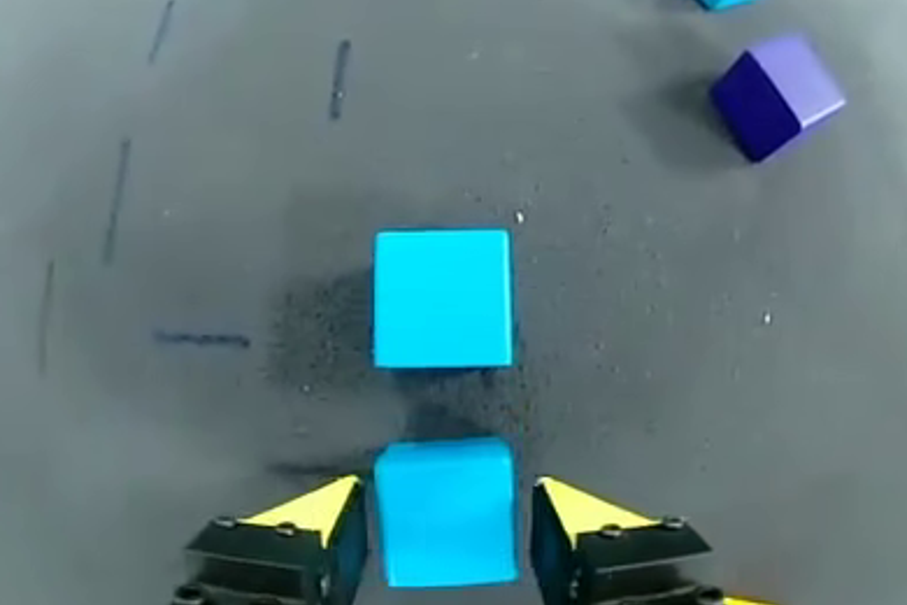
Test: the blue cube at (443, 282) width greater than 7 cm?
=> No.
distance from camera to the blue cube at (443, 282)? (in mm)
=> It's 106 mm away.
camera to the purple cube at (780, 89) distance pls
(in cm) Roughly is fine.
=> 11 cm.
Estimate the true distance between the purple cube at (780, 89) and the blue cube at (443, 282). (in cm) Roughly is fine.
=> Roughly 12 cm in a straight line.
